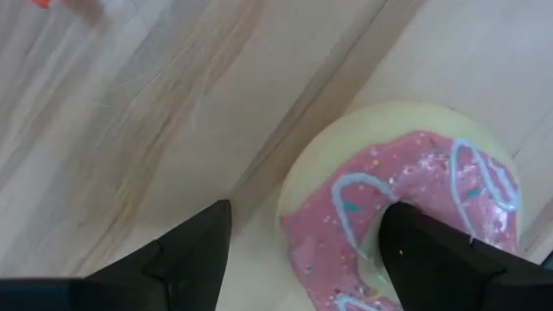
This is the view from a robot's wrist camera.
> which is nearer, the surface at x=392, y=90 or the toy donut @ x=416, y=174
the toy donut @ x=416, y=174
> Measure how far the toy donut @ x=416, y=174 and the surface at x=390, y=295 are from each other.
4.1 cm
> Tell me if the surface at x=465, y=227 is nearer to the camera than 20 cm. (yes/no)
yes
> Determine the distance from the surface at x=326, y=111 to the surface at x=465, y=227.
5.7 cm
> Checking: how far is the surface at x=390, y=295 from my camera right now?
10.3 cm
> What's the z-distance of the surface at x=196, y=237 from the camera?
7.4 cm
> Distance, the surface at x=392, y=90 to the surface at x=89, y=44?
9.9 cm
